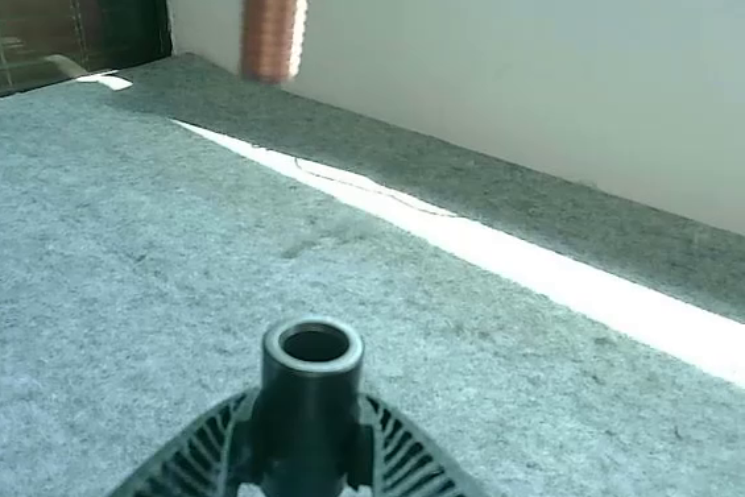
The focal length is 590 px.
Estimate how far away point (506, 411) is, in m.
0.28
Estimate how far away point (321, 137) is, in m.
0.55
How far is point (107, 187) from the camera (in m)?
0.46
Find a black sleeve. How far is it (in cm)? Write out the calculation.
Pixel: (311, 410)
Opposite edges: (255, 406), (359, 421)
Apparent size = sqrt((359 - 255)^2 + (421 - 406)^2) = 105 px
Actual size ≈ 2.1 cm
Depth = focal length * actual size / apparent size = 590 * 2.1 / 105 = 11.8 cm
